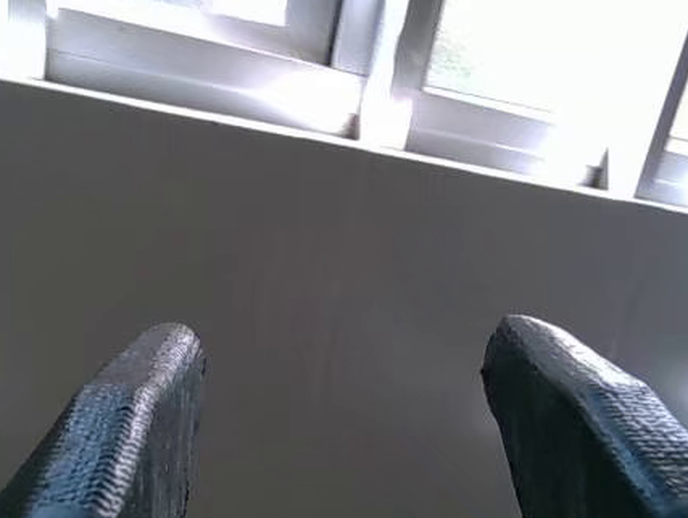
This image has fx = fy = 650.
Question: Find which of the point at (105, 187) and the point at (324, 373) lies farther from the camera.
Answer: The point at (324, 373)

Question: camera to the point at (2, 97) longer than camera to the point at (408, 223)?
Answer: No

Question: How far away from the viewer does the point at (368, 297) sit?
Answer: About 30.5 centimeters

Question: Depth estimate for the point at (671, 273), please.
Answer: About 36.6 centimeters

Question: Now find how far the point at (158, 250) is from the point at (368, 297).
Answer: About 9.9 centimeters

Question: Let me check the distance from the point at (2, 97) to the point at (671, 273).
Answer: About 33.5 centimeters

Question: Please tell me the depth of the point at (158, 250) as seen from the camera.
Answer: About 26.5 centimeters

Question: How far is it from the point at (324, 373) over to the point at (408, 223)?
Answer: About 8.0 centimeters

